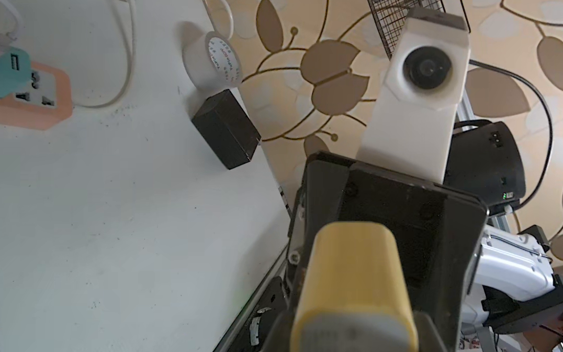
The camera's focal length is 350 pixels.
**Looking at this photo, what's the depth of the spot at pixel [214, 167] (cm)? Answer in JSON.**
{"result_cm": 58.7}

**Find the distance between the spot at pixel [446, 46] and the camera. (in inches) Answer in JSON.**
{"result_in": 6.2}

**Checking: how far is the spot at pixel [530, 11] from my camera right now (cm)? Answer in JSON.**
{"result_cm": 53.8}

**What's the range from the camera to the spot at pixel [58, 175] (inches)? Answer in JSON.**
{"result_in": 15.2}

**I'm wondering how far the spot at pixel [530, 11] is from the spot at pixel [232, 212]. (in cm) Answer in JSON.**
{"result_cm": 62.4}

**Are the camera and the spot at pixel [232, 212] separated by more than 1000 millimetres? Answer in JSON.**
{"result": false}

